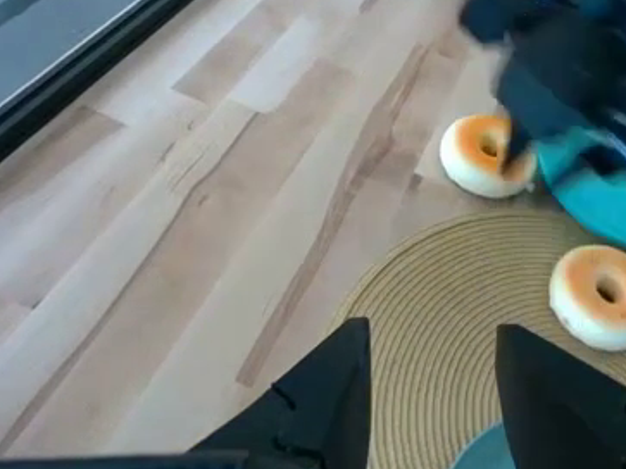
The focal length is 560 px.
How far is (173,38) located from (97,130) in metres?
0.130

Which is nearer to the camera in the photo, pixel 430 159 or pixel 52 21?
pixel 430 159

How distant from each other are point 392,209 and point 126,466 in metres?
0.413

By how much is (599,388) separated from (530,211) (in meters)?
0.407

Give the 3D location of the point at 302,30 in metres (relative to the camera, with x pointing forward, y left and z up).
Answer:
(0.568, 0.008, 0.204)

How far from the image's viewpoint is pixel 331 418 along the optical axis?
0.218ft

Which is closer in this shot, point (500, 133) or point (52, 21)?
point (500, 133)

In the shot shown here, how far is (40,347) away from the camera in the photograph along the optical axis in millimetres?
356

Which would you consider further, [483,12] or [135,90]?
[135,90]

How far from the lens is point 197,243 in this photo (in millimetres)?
408

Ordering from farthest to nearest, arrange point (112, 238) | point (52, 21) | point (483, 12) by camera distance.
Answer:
1. point (52, 21)
2. point (112, 238)
3. point (483, 12)

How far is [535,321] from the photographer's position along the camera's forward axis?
0.388 metres

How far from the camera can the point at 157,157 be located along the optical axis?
452 mm

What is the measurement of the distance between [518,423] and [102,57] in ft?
1.618

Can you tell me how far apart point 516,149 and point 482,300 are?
11.2 centimetres

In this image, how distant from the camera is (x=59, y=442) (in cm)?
32.4

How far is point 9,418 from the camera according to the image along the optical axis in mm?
330

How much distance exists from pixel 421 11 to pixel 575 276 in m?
0.365

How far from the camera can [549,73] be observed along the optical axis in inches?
9.73

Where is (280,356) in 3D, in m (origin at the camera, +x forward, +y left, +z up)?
(0.362, 0.020, -0.078)

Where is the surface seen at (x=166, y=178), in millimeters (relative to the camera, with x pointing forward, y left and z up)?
(441, 108, 42)

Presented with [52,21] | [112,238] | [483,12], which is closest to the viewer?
[483,12]

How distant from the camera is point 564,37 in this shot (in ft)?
0.853
